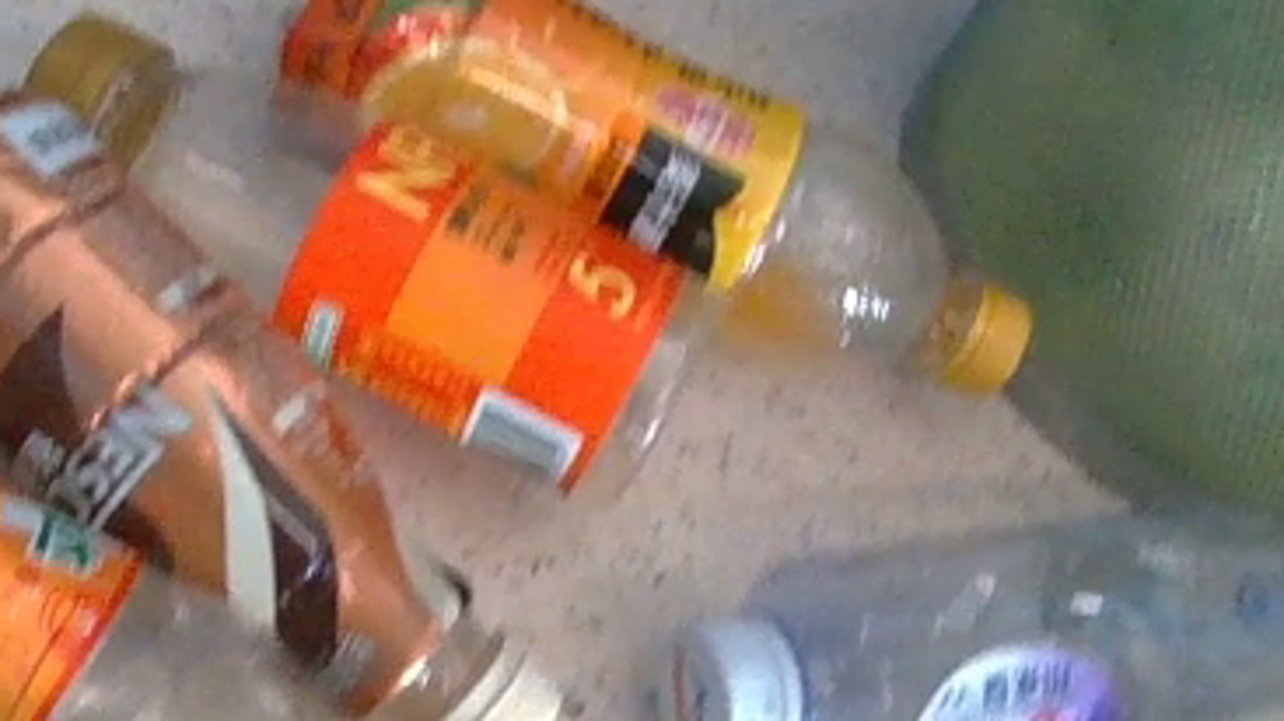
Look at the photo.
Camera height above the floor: 0.278 meters
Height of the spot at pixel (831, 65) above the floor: 0.000 meters
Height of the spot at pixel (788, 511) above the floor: 0.000 meters
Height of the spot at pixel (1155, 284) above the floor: 0.069 meters
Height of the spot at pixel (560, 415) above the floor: 0.047 meters
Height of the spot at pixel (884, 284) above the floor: 0.044 meters
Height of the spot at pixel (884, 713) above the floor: 0.047 meters
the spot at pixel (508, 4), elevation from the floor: 0.062 meters
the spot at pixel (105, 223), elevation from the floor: 0.062 meters
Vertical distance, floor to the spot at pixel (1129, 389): 0.040 meters
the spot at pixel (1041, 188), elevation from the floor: 0.056 meters
